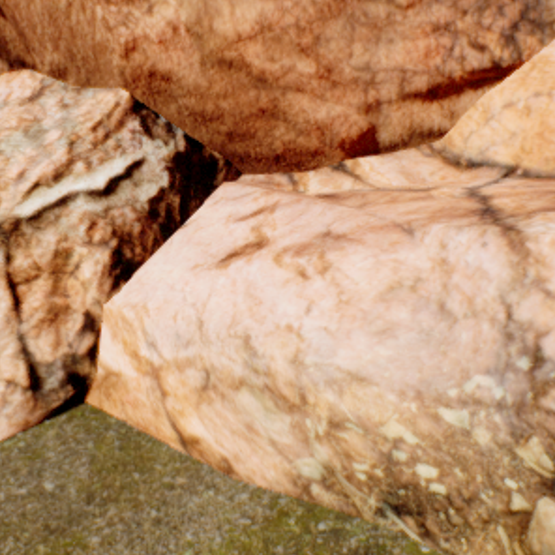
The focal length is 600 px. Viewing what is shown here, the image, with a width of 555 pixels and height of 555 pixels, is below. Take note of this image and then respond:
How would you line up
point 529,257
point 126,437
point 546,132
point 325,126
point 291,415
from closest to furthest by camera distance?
1. point 529,257
2. point 291,415
3. point 126,437
4. point 546,132
5. point 325,126

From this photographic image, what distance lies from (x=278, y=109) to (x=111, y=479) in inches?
207

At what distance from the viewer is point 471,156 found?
8.64 meters

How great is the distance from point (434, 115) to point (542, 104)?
1.39m

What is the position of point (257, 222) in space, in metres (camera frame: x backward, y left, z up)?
(-7.81, 0.30, 0.75)

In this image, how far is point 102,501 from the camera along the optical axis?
6134 mm

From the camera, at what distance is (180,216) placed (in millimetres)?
8308

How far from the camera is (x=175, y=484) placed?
637 centimetres

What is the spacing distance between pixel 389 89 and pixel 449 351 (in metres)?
4.31

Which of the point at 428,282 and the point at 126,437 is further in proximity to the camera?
the point at 126,437

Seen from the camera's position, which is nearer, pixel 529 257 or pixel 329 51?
pixel 529 257

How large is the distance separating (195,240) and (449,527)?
170 inches

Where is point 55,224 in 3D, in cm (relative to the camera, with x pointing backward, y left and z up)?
(-705, 276, 67)

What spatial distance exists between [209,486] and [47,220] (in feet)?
11.8

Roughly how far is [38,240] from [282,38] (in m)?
4.06

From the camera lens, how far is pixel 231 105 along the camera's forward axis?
8296 mm

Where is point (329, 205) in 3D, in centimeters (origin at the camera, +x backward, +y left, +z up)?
(-766, -60, 94)

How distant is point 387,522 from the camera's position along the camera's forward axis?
570 cm

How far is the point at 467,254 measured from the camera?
5922mm

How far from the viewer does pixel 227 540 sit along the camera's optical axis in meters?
5.83

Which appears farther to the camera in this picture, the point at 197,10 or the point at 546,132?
the point at 546,132

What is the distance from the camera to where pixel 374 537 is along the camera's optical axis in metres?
5.66

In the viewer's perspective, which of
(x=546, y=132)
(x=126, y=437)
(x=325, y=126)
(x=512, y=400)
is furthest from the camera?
(x=325, y=126)
